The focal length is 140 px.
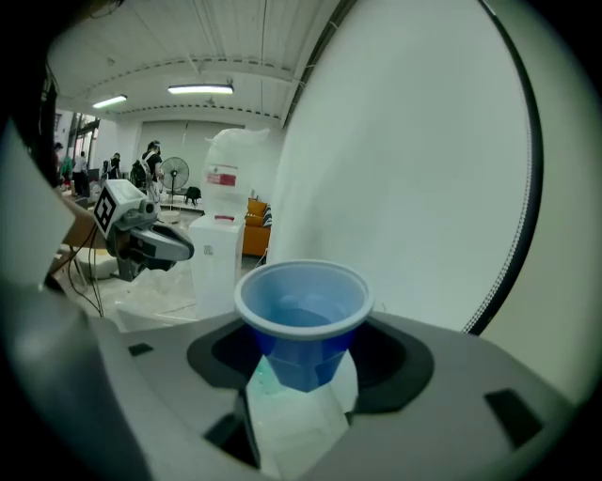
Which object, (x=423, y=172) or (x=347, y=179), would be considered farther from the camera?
(x=347, y=179)

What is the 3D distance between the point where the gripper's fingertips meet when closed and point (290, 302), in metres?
0.007

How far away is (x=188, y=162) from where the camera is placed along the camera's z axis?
3117mm

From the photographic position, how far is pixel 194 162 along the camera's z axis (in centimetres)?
317.6

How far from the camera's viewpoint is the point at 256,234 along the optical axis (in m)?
1.94

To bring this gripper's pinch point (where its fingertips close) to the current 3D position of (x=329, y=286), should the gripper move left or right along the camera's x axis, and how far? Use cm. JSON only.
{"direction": "right", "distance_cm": 2.7}

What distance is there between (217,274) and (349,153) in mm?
915

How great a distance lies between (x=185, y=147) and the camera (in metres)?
2.92

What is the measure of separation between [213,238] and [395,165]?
0.83m

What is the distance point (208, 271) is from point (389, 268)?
3.083 ft

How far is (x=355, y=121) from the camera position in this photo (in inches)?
9.59

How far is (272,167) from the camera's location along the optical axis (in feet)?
11.31

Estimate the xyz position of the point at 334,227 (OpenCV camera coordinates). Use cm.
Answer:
(6.3, -2.3, 28.6)

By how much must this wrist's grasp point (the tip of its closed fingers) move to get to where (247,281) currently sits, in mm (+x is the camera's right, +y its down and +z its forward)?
(-32, -24, -14)

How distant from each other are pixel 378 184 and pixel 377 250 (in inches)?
3.57

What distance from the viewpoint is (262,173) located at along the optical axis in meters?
3.45

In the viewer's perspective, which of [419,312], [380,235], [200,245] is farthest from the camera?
[200,245]

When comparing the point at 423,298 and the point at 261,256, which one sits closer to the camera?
the point at 423,298

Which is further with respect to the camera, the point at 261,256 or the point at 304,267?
the point at 261,256

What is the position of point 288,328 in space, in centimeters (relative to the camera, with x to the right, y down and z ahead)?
(-0.7, 4.3, 6.1)

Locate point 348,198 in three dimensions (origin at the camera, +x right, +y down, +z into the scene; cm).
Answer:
(8.2, -7.4, 24.8)

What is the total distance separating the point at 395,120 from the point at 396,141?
37mm

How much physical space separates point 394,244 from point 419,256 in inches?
1.29

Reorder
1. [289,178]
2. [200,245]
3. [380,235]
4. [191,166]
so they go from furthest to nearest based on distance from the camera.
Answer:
[191,166] → [289,178] → [200,245] → [380,235]

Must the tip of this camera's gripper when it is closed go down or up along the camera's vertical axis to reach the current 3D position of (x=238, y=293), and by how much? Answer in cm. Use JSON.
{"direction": "up", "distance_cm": 1.9}

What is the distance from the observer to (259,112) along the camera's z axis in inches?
112.80

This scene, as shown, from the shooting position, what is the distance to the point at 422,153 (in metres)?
0.11
